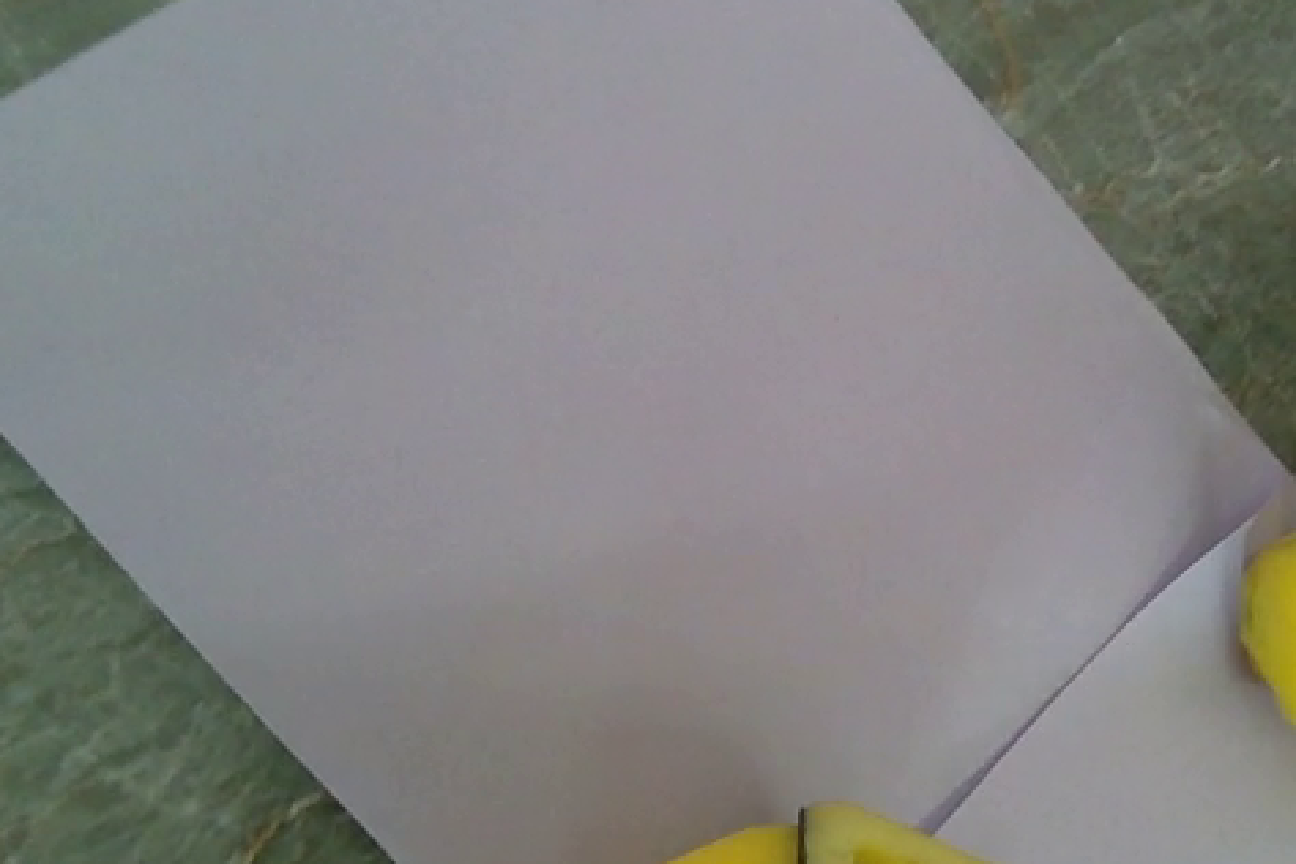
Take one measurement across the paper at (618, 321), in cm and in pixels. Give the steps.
Physical size ~ 9.9 cm
Edge pixels: (210, 662), (937, 56)
Size in pixels = sqrt((937 - 210)**2 + (662 - 56)**2) = 946 px
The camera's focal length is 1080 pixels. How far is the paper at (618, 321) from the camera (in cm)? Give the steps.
Depth = focal length * physical size / size in pixels = 1080 * 9.9 / 946 = 11.3 cm
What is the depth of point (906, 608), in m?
0.109
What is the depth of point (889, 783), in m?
0.103
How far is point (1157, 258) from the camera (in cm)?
13.1
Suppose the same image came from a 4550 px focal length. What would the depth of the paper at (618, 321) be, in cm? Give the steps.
Depth = focal length * physical size / size in pixels = 4550 * 9.9 / 946 = 47.6 cm
